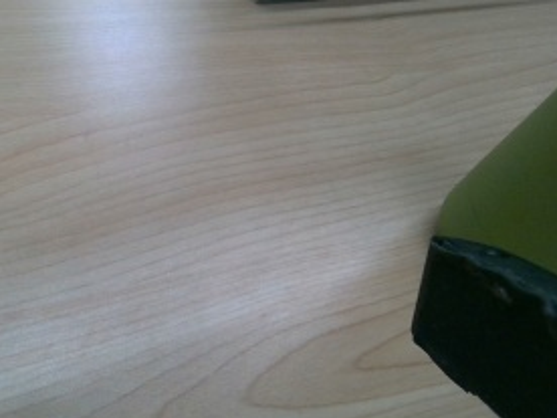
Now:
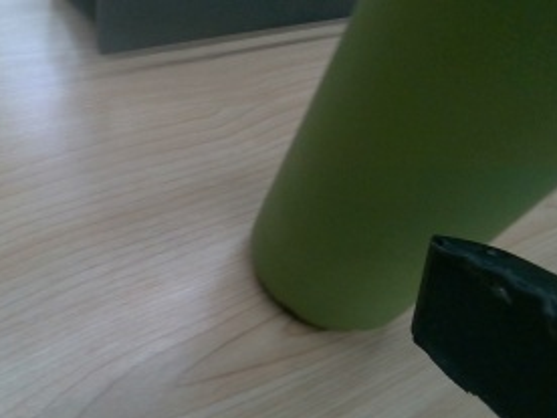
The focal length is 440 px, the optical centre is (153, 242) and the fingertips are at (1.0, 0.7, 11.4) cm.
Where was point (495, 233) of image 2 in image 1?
out of view
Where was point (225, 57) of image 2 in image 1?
[393, 19]
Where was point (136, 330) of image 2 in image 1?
[311, 301]
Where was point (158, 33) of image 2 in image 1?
out of view
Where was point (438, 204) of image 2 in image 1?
out of view
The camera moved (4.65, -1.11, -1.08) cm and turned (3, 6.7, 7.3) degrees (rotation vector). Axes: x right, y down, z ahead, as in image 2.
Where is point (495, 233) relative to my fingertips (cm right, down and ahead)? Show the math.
In image 1: out of view, so can't triangulate
Depth by eye ≈ 11.6 cm
Right of the camera = (x - centre x) * depth / focal length = (495 - 153) * 11.6 / 440 = 9.0 cm
Down from the camera = (y - centre y) * depth / focal length = (233 - 242) * 11.6 / 440 = -0.2 cm
Offset = (right, down, depth) - fingertips = (9.0, -0.2, 11.6) - (1.0, 0.7, 11.4) = (8.0, -0.9, 0.2) cm
Is that point where the fingertips would close? no
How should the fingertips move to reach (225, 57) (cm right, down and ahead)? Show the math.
In image 1: (393, 19)
Lens distortion: small
Corrected for the turn = (393, 19) rotated by (-3, -6.7, -7.3) degrees = (299, 34)
Shift in x = 299 - 225 = 74 px
Pixels from centre = 299 - 153 = 146 px
Depth = (focal length * move right - pixels from centre * move ahead) / shift = (440 * 4.65 - 146 * (-1.08)) / 74 = (2046 - (-157.68)) / 74 = 2203.68 / 74 = 29.8 cm
Right of the camera = (x - centre x) * depth / focal length = (225 - 153) * 29.8 / 440 = 4.9 cm
Down from the camera = (y - centre y) * depth / focal length = (57 - 242) * 29.8 / 440 = -12.5 cm
Offset = (right, down, depth) - fingertips = (4.9, -12.5, 29.8) - (1.0, 0.7, 11.4) = (3.9, -13.2, 18.4) cm
Is that point where the fingertips would close? no
